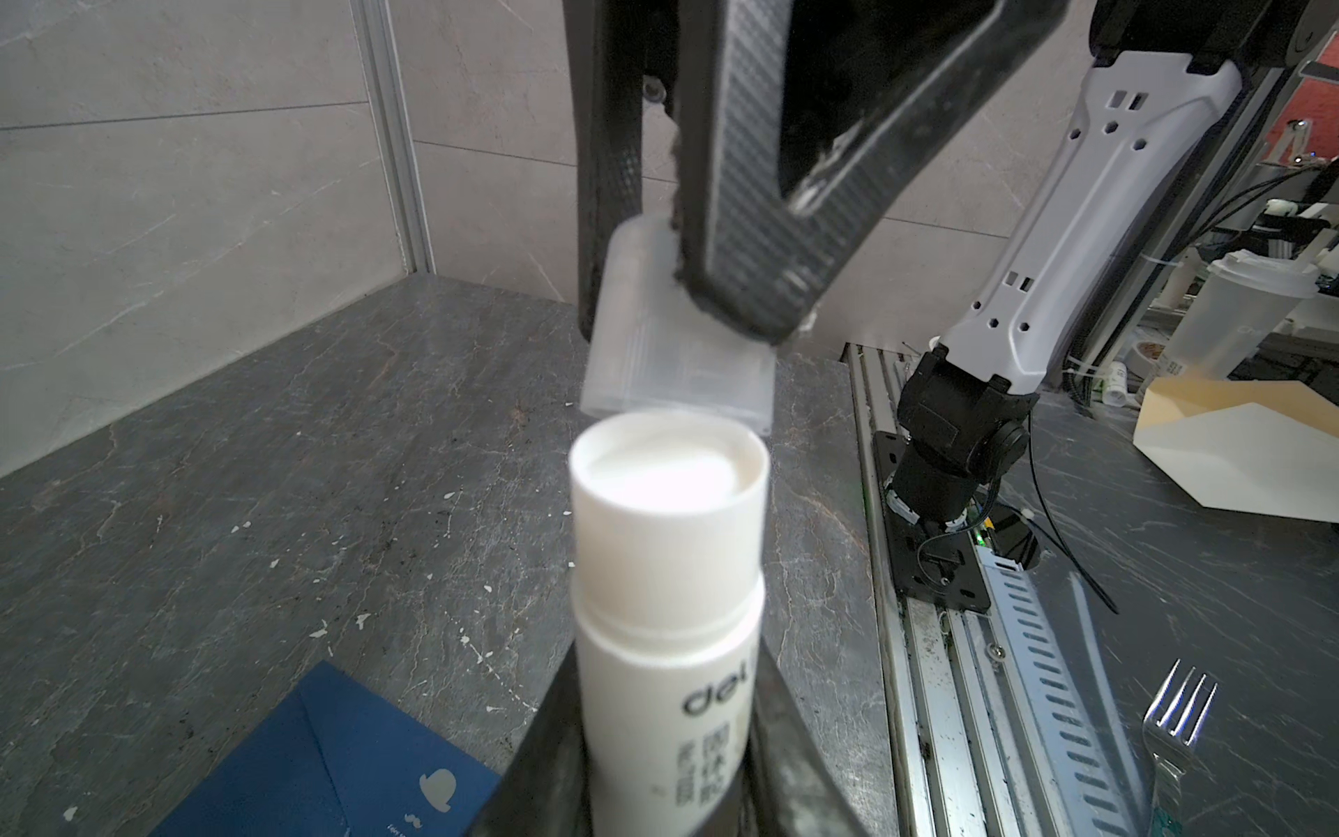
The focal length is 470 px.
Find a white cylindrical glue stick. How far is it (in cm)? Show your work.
Pixel: (685, 736)
Edges: (576, 624), (759, 624)
Apparent span = 759 − 576 = 183 px
Actual span ≈ 2.2 cm
Distance from the camera = focal length × actual span / apparent span = 470 × 2.2 / 183 = 5.7 cm
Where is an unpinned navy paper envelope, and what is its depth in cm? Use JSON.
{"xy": [337, 768], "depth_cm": 25.3}
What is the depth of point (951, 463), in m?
0.38
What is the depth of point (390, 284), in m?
0.77
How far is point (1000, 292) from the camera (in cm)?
32.5
